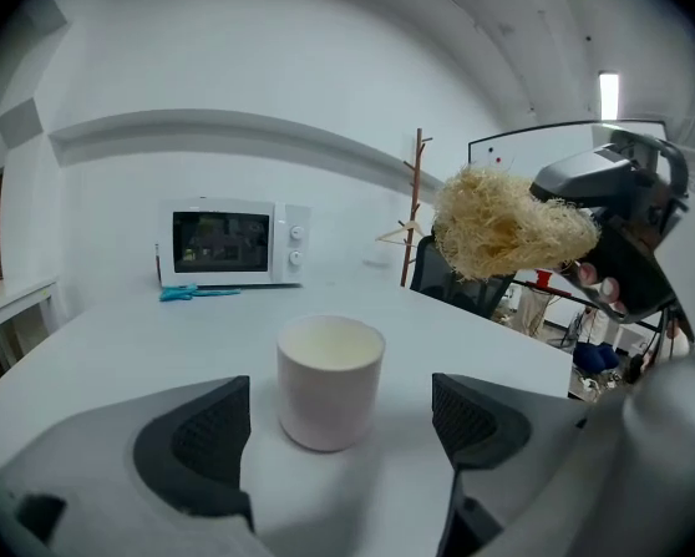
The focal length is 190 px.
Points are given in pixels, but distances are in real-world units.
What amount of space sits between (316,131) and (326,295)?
82.9 cm

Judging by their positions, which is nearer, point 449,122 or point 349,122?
point 349,122

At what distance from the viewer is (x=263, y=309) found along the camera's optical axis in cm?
38.2

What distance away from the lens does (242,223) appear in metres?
0.452

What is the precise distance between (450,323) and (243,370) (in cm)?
42.2

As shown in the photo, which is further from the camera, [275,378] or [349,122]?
[349,122]

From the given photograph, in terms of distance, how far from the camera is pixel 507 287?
1.941 ft

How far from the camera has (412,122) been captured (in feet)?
3.341

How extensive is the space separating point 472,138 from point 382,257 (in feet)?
4.970

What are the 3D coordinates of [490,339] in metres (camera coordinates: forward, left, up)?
(0.326, -0.298, -0.125)

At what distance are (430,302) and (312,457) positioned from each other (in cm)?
54.4

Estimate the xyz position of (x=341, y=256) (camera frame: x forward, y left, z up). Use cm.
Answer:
(112.5, 3.4, 13.6)

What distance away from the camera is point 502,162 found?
805mm

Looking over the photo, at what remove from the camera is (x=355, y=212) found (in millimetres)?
1107

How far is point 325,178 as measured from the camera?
0.976 meters

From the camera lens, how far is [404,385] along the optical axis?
0.666ft

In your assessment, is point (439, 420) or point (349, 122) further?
point (349, 122)
